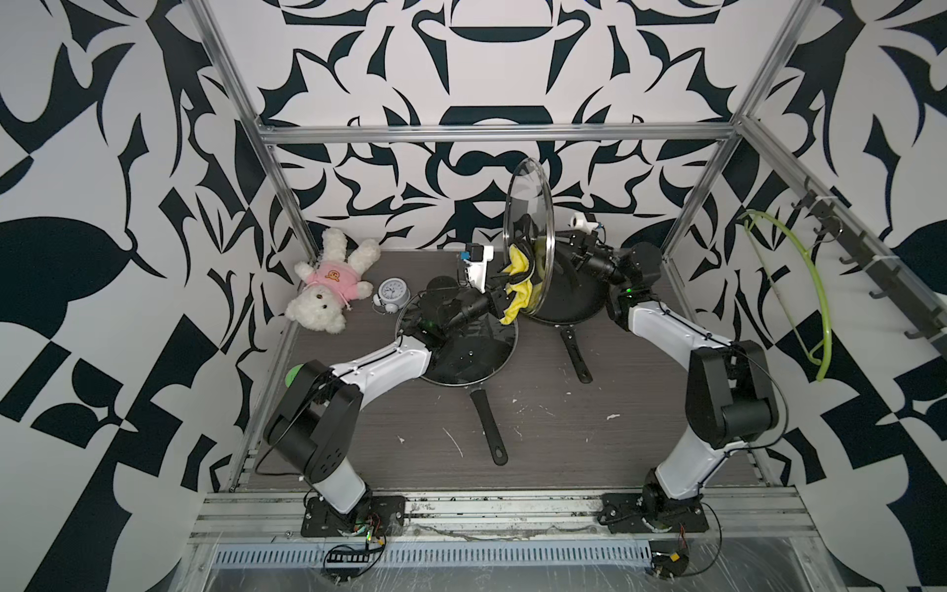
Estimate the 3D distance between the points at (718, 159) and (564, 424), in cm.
80.4
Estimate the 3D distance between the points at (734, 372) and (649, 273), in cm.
19.9
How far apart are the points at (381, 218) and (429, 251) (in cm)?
18.8
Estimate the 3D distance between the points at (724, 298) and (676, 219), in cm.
30.3
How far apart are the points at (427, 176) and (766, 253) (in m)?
0.868
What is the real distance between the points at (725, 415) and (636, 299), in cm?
25.8
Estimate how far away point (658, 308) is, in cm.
65.5
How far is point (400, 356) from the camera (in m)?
0.586
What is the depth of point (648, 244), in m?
0.662
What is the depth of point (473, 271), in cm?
70.7
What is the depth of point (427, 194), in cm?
111.2
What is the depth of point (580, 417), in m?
0.885
